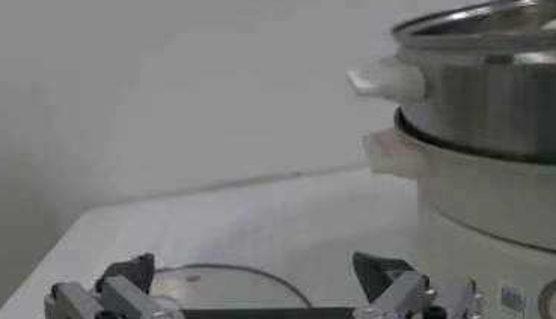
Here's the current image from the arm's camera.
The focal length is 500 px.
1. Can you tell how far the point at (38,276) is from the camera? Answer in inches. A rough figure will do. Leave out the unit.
22
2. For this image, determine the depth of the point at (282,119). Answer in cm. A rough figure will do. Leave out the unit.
73
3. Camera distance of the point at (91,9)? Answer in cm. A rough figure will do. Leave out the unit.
67
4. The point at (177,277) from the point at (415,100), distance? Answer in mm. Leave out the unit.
301
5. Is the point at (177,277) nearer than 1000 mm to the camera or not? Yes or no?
yes
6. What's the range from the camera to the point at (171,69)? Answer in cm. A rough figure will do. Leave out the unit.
70
